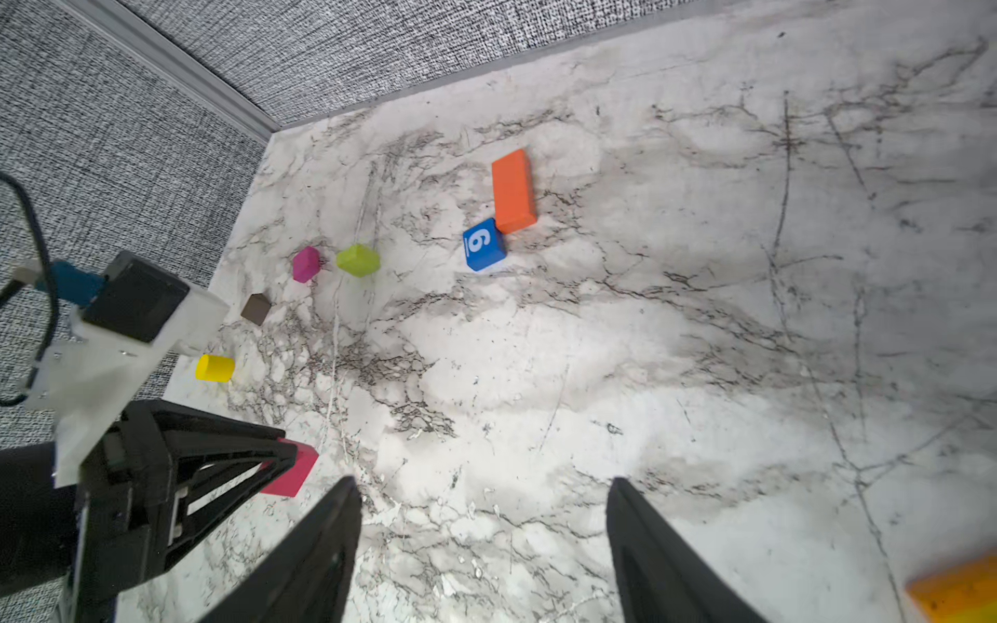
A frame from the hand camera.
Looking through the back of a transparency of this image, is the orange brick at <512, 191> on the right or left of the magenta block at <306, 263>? Left.
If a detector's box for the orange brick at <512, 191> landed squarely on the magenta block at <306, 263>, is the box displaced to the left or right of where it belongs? Left.
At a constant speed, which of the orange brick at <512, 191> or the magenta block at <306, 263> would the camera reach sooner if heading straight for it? The orange brick.
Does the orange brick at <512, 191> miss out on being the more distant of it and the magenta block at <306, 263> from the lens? Yes.
